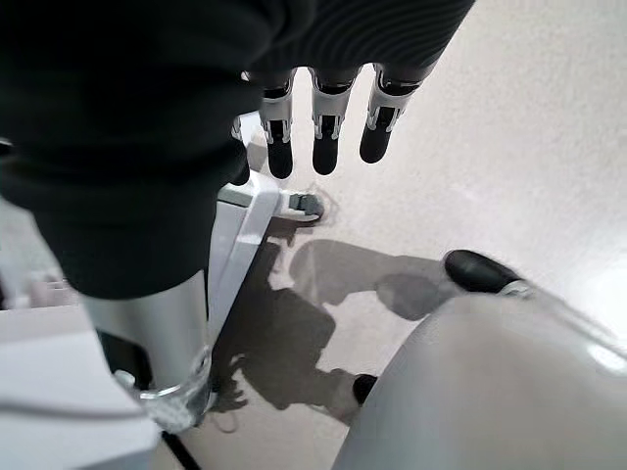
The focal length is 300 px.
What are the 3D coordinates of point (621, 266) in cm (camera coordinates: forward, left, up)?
(47.6, -49.7, -4.5)

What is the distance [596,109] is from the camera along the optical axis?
1.667ft

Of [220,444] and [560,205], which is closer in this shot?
[560,205]

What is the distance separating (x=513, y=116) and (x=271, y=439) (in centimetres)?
89.7

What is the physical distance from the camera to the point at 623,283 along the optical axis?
1.554 feet

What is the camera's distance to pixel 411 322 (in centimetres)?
63.1

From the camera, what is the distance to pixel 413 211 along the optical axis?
0.632m

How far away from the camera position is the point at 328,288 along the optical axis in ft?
2.355

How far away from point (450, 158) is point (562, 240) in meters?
0.242

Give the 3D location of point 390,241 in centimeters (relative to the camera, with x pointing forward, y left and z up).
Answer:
(64.8, -17.4, -0.7)

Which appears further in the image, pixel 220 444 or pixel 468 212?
pixel 220 444

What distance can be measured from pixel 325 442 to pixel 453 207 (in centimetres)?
59.5

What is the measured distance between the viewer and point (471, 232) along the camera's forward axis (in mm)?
579

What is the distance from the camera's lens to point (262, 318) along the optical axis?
0.781 m

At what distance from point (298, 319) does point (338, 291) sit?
0.127 m

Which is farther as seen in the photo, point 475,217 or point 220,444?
point 220,444

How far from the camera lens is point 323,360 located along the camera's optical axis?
27.97 inches

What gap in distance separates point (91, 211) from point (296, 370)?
2.524ft

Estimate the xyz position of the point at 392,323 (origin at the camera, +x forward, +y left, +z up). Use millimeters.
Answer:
(649, -178, -184)

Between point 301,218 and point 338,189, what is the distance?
12.1 centimetres

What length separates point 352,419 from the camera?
2.207 ft
